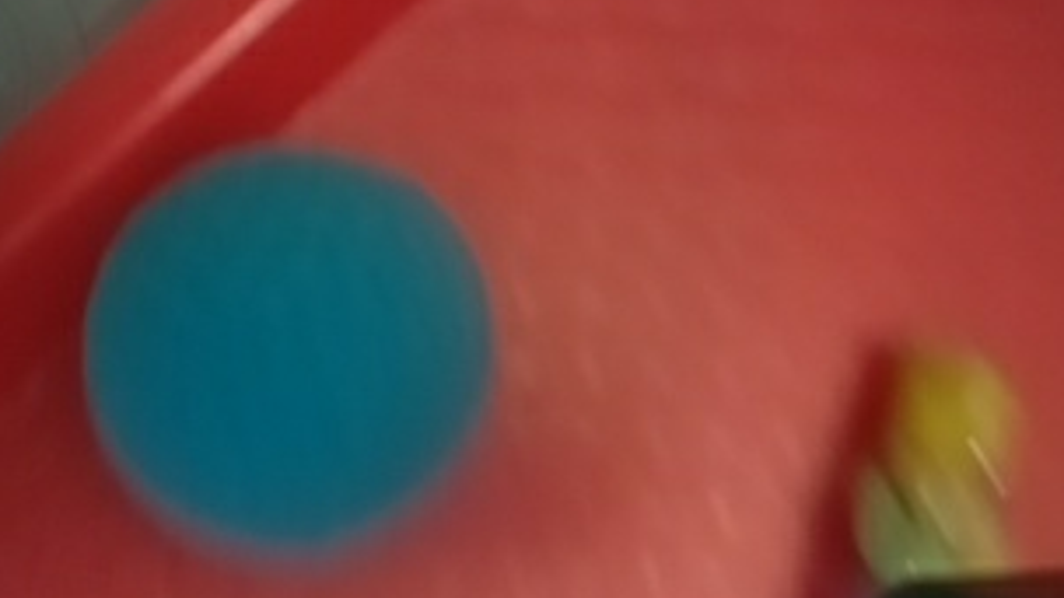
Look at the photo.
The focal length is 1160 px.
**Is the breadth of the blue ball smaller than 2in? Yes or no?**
yes

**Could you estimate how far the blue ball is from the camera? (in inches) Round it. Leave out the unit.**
4

